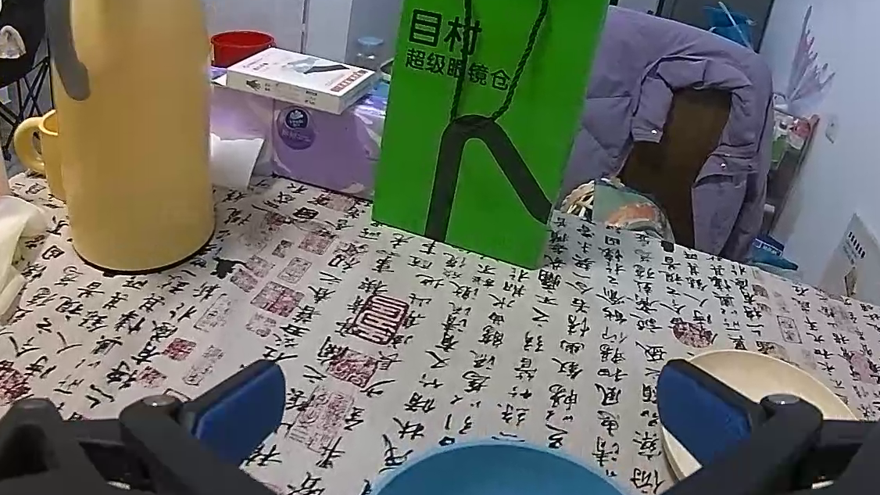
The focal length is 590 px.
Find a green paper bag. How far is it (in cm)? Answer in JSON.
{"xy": [499, 37], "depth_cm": 47.4}
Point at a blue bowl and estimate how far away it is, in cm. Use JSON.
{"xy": [485, 482], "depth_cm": 28.2}
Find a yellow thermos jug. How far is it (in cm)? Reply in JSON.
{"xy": [130, 44], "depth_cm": 35.0}
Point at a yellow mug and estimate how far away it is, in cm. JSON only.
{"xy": [47, 161], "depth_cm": 48.1}
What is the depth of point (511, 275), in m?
0.541
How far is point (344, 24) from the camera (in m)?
2.670
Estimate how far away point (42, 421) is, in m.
0.073
